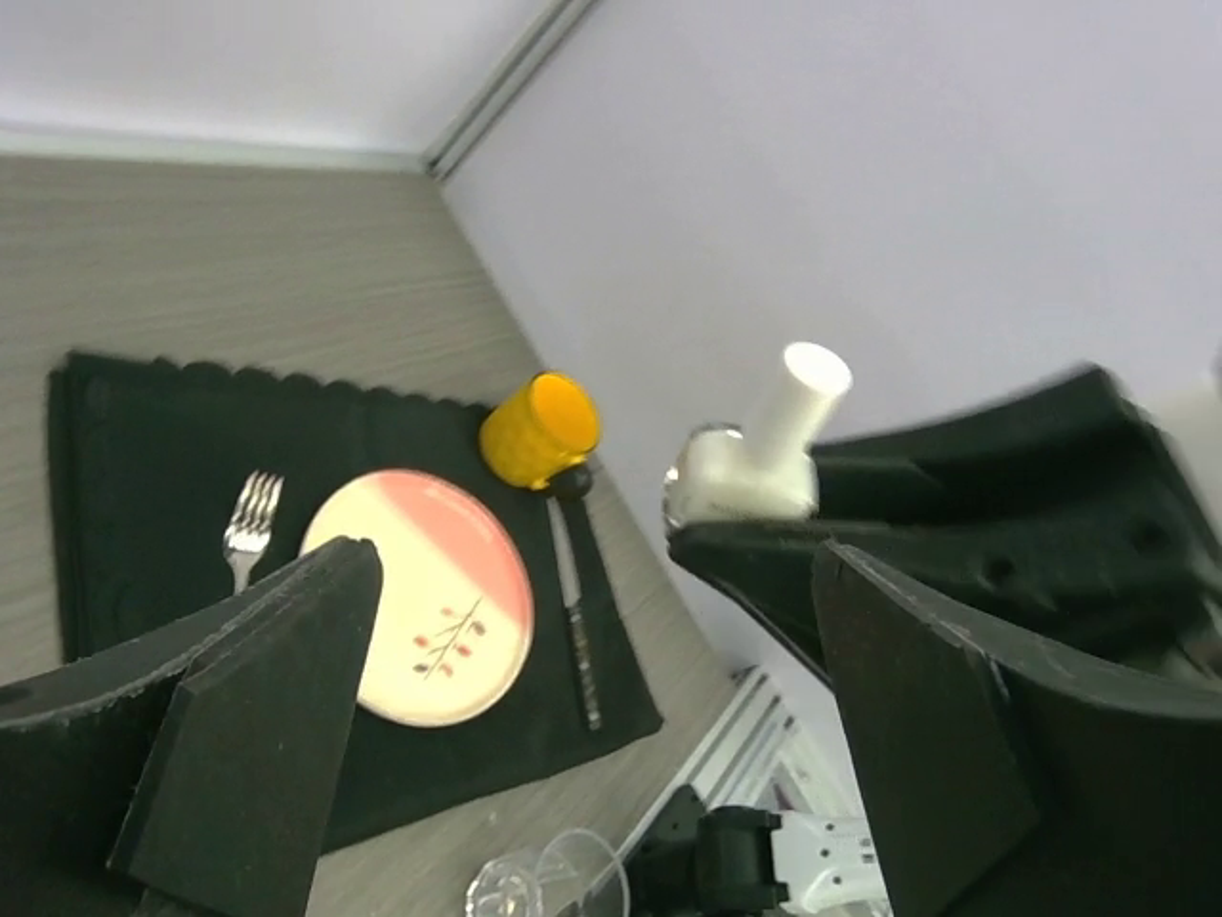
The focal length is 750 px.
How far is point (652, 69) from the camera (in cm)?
76.1
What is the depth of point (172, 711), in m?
0.077
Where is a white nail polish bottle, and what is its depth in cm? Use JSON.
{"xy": [753, 469], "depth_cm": 18.6}
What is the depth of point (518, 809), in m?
0.588
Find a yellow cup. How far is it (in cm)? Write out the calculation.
Position in the image: (541, 430)
Edges: (495, 471), (587, 394)
Size in the image = √((587 - 495)² + (471 - 394)²) = 120 px
Physical size ≈ 11.7 cm
Depth = focal length × physical size / size in the image = 750 × 11.7 / 120 = 73.1 cm
